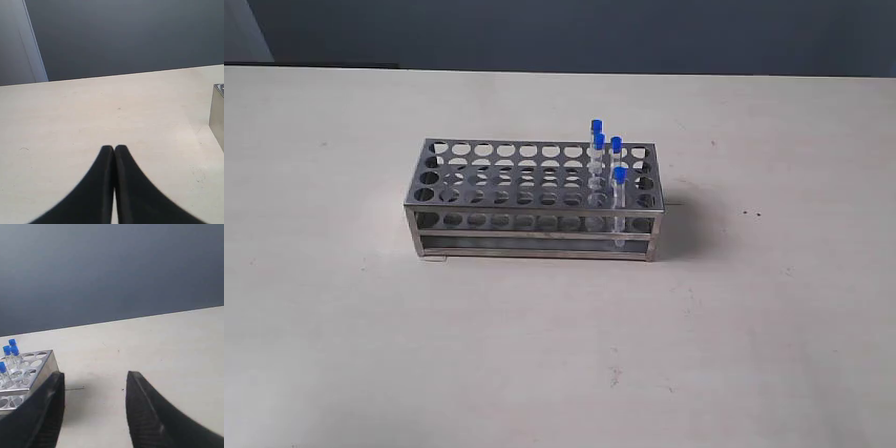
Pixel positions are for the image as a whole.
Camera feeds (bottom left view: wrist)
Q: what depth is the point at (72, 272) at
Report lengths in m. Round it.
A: 0.96 meters
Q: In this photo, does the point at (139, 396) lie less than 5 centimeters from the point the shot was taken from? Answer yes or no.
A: no
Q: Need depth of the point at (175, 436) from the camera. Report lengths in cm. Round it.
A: 7 centimeters
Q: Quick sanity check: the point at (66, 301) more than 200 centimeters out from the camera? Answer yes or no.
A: no
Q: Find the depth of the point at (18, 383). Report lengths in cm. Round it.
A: 36 centimeters
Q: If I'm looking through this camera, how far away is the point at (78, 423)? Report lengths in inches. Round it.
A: 15 inches
